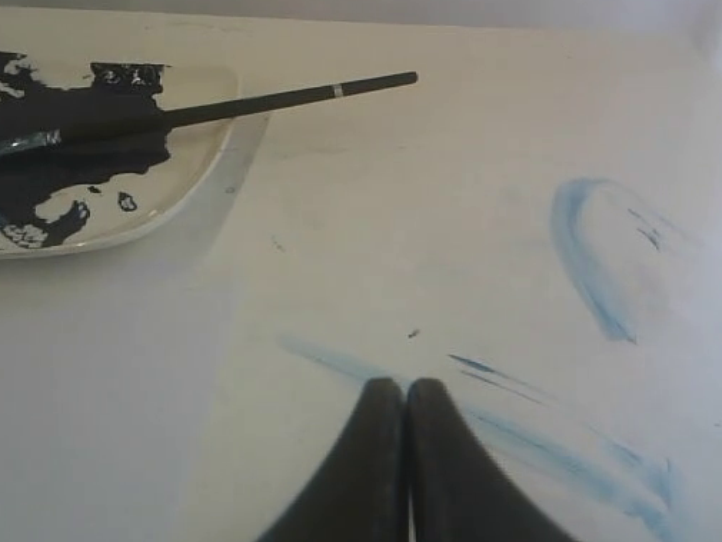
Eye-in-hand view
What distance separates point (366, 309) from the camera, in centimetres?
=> 36.2 cm.
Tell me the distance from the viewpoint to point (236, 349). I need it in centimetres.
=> 33.9 cm.
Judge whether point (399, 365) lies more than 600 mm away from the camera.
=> No.
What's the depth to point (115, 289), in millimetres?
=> 373 mm.
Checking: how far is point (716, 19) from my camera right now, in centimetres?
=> 70.2 cm.
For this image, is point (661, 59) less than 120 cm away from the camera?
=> Yes.
